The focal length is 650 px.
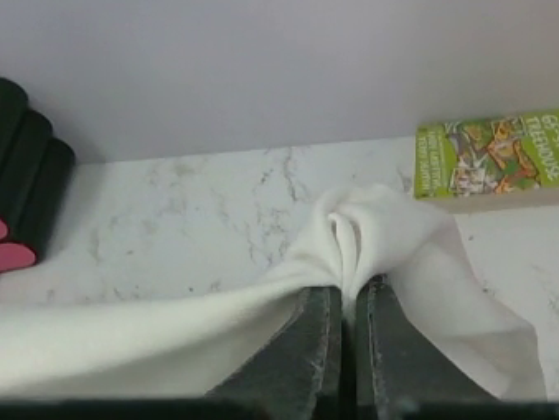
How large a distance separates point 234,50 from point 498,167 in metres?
0.346

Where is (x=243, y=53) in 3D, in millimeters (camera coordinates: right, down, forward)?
(-43, -191, 792)

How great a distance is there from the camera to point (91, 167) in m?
1.024

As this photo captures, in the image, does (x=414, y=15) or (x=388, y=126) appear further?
(x=388, y=126)

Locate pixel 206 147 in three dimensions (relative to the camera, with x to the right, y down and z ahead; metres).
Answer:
(-0.102, -0.090, 0.942)

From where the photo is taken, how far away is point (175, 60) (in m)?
0.824

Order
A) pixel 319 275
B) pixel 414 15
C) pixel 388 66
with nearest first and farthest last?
pixel 319 275 → pixel 414 15 → pixel 388 66

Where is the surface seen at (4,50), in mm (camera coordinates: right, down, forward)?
(-355, -208, 875)

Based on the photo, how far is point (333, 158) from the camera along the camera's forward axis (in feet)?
2.813

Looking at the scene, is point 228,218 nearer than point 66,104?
Yes

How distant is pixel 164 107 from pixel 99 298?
0.265m

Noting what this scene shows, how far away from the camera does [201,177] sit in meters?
0.924

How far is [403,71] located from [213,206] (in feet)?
1.012

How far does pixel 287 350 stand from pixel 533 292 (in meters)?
0.605

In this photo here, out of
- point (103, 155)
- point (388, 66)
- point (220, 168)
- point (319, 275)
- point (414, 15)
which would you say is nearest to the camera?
point (319, 275)

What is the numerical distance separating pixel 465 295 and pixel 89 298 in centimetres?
75.3

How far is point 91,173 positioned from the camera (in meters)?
1.015

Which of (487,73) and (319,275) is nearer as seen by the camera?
(319,275)

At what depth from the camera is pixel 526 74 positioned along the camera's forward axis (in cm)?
72.0

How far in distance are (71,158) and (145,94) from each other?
0.197 m

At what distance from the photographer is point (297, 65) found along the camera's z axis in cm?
78.7

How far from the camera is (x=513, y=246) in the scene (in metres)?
0.679

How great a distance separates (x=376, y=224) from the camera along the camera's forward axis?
0.138 m
